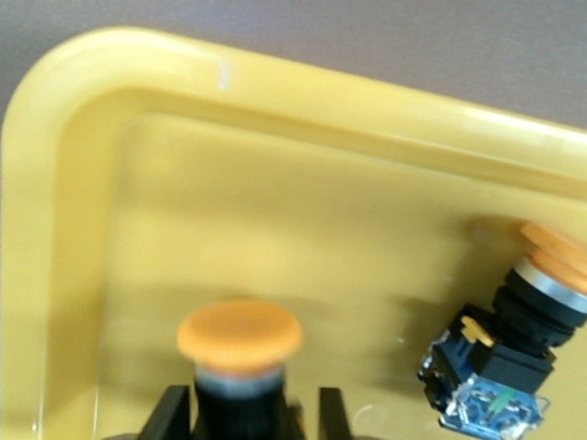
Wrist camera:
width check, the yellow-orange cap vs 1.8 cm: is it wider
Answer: yep
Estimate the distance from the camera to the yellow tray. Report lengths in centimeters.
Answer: The camera is 12.4 cm from the yellow tray.
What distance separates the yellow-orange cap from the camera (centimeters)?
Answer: 15.5 cm or so.
